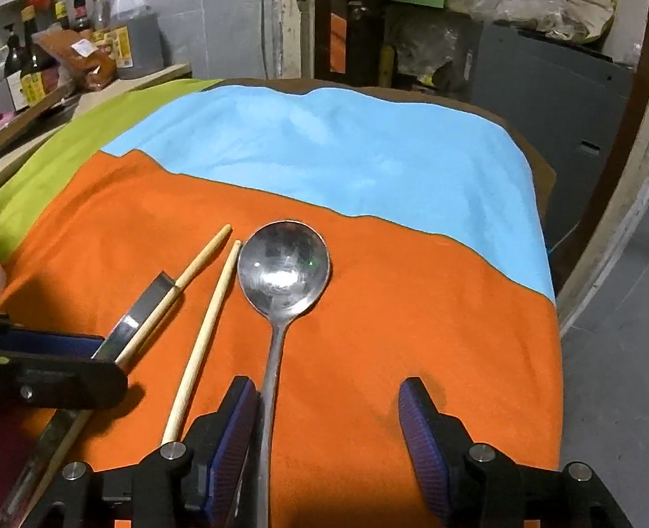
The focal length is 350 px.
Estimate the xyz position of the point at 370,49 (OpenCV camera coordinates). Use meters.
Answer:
(0.183, -0.859, 1.189)

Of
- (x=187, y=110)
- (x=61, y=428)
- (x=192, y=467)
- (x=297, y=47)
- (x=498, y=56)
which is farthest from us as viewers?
(x=498, y=56)

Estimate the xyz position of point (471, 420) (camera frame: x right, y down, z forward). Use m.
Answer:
(0.053, 0.055, 0.107)

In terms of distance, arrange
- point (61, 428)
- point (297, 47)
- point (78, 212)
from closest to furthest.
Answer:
point (61, 428)
point (78, 212)
point (297, 47)

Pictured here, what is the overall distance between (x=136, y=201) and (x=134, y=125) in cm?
14.0

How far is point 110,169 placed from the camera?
22.5 centimetres

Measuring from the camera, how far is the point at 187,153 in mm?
244

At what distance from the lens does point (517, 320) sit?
0.138 m

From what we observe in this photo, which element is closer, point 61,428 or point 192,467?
point 192,467

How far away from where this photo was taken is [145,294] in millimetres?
143

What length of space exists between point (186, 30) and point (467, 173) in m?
0.670

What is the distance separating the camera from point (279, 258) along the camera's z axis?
0.153 metres

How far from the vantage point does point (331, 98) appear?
0.969 ft

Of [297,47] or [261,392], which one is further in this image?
[297,47]

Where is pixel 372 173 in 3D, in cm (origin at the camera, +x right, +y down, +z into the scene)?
(3.0, -5.7, 21.2)

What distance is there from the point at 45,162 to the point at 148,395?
307mm

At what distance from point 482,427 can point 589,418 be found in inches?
31.42

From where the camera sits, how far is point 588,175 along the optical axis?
79.9cm

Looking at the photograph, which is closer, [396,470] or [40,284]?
[396,470]

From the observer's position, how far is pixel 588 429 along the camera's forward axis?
56.9cm

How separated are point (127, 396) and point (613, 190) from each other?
2.730 ft

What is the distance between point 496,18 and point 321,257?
1.046m

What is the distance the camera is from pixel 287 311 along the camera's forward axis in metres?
0.144
